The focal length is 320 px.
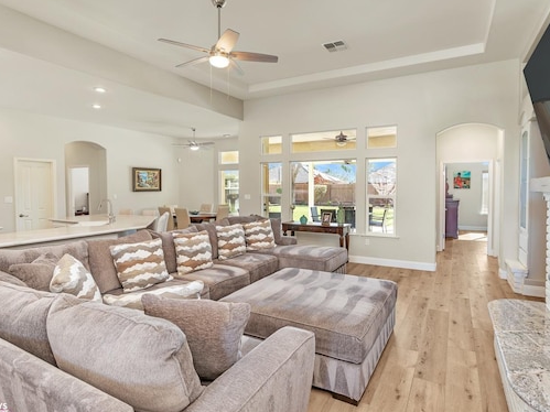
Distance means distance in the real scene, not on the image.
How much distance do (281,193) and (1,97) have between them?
16.6ft

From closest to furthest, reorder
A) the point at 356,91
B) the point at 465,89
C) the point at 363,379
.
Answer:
the point at 363,379
the point at 465,89
the point at 356,91

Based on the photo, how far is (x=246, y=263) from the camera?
3660mm

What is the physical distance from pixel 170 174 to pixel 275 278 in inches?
310

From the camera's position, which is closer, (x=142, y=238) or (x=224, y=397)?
(x=224, y=397)

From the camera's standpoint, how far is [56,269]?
7.06 feet

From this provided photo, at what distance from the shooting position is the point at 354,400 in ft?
6.63

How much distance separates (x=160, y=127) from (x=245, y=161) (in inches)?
116

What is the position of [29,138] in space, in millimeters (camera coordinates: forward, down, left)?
(6825, -1382, 4960)

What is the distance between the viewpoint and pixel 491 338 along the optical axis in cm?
280

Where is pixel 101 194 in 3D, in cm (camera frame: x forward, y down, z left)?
(863, -31, 445)

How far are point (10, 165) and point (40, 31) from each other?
4.01 meters

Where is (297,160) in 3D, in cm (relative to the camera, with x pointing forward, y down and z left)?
(629, -90, -45)

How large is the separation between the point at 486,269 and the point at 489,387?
3.57 meters

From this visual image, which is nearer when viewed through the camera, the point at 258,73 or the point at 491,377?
the point at 491,377

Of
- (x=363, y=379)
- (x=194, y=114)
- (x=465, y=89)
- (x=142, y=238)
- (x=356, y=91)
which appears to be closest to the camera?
(x=363, y=379)

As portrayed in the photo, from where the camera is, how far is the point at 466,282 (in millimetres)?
4449

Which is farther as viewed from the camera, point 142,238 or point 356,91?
point 356,91

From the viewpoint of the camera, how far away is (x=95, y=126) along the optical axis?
314 inches

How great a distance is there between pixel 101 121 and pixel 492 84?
26.0 ft

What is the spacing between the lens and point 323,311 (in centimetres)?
229

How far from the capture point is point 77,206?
36.0 feet

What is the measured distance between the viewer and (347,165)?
5.84 meters
